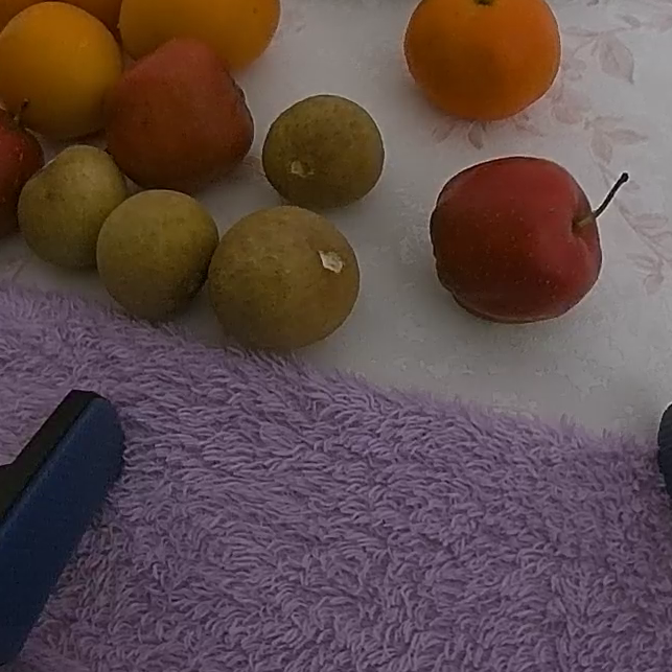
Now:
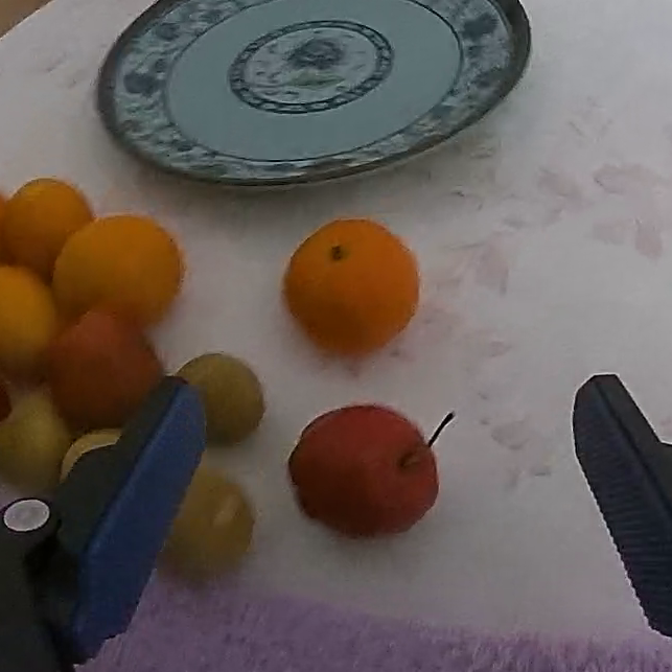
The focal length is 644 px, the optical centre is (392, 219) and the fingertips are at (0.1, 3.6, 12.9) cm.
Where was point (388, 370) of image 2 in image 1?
[514, 143]
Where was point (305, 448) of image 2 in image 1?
[451, 202]
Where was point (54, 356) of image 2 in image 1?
[116, 95]
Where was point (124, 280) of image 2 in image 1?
[214, 9]
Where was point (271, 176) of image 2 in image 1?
out of view
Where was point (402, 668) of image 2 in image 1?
[561, 482]
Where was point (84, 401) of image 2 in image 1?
[150, 141]
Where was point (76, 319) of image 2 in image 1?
[149, 52]
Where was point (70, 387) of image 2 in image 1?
[133, 126]
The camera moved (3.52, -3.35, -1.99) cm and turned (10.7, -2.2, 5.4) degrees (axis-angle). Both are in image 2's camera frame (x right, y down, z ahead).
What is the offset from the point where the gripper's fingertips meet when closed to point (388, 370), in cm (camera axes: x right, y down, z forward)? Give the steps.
Same point in image 1: (514, 143)
Lens distortion: small
With the camera's turn undone = (514, 143) rotated by (-10.7, 2.2, -5.4) degrees = (537, 251)
Disparity in x = 537 − 388 = 149 px
Pixels from centre = 537 − 392 = 145 px
Depth = (focal length × move right − pixels from centre × move ahead) ÷ disparity = (644 × 3.52 − 145 × (-1.99)) ÷ 149 = (2266.88 − (-288.55)) ÷ 149 = 2555.43 ÷ 149 = 17.2 cm
Right of the camera = (x − centre x) × depth ÷ focal length = (388 − 392) × 17.2 ÷ 644 = -0.1 cm
Down from the camera = (y − centre y) × depth ÷ focal length = (370 − 219) × 17.2 ÷ 644 = 4.0 cm
Offset = (right, down, depth) − fingertips = (-0.1, 4.0, 17.2) − (0.1, 3.6, 12.9) = (-0.2, 0.4, 4.3) cm
Would the fingertips close on that exact spot? no
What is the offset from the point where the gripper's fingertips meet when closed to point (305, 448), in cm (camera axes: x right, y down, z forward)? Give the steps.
Same point in image 1: (451, 202)
Lens distortion: small
With the camera's turn undone = (451, 202) rotated by (-10.7, 2.2, -5.4) degrees = (481, 316)
Disparity in x = 481 − 305 = 176 px
Pixels from centre = 481 − 392 = 89 px
Depth = (focal length × move right − pixels from centre × move ahead) ÷ disparity = (644 × 3.52 − 89 × (-1.99)) ÷ 176 = (2266.88 − (-177.11)) ÷ 176 = 2443.99 ÷ 176 = 13.9 cm
Right of the camera ≈ -2.0 cm
Down from the camera ≈ 5.2 cm
Offset = (right, down, depth) − fingertips = (-2.0, 5.2, 13.9) − (0.1, 3.6, 12.9) = (-2.1, 1.6, 1.0) cm
Would the fingertips close on that exact spot? maybe
